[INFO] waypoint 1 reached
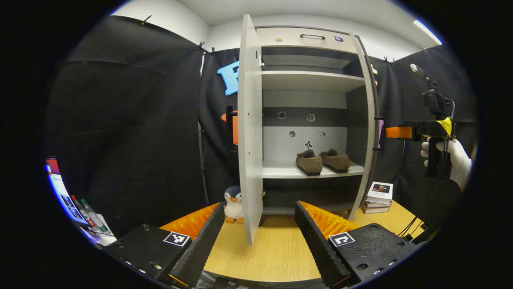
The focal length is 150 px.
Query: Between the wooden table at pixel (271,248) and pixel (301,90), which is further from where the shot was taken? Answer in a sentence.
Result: That would be pixel (301,90).
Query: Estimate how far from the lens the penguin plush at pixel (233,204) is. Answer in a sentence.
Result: Its depth is about 28 inches.
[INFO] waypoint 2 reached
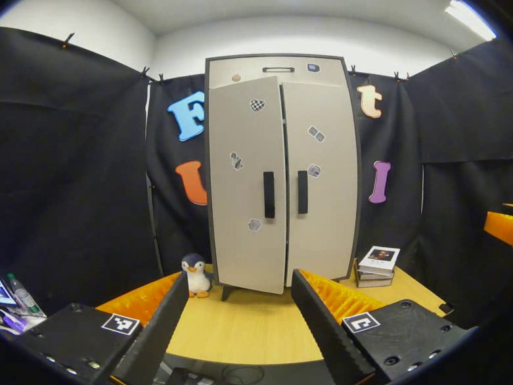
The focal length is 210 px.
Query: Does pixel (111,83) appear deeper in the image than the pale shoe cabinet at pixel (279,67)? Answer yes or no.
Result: Yes.
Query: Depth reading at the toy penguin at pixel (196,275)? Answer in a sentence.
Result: The camera is 34 inches from the toy penguin at pixel (196,275).
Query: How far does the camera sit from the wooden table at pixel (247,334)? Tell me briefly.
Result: Roughly 24 inches.
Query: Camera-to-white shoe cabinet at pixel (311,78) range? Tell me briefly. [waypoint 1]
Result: Close to 21 inches.
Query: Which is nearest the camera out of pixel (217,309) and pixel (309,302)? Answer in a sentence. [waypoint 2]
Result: The closer one is pixel (309,302).
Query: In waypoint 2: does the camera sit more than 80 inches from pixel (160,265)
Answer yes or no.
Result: No.
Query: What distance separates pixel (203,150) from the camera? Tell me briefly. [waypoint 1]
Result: Around 46 inches.
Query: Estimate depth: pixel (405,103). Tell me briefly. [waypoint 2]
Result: Approximately 41 inches.
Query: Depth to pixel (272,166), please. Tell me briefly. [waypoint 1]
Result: 26 inches, roughly.
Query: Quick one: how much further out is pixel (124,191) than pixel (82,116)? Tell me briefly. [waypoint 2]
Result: Roughly 13 inches farther from the camera.
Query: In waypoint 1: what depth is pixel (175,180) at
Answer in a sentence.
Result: The depth is 36 inches.
